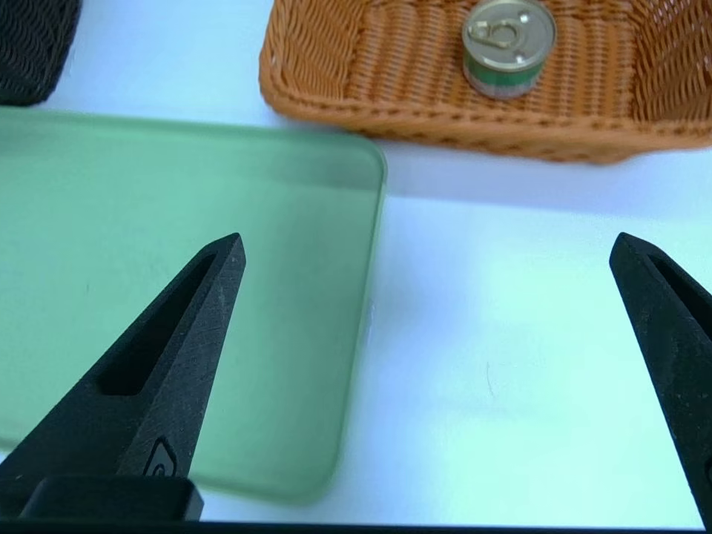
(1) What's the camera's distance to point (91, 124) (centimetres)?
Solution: 42.7
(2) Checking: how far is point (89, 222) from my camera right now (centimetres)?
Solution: 40.0
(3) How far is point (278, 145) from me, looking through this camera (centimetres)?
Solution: 39.5
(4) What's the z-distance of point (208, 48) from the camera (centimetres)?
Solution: 44.1
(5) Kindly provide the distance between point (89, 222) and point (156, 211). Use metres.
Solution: 0.056
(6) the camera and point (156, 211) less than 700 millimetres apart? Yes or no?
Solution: Yes.
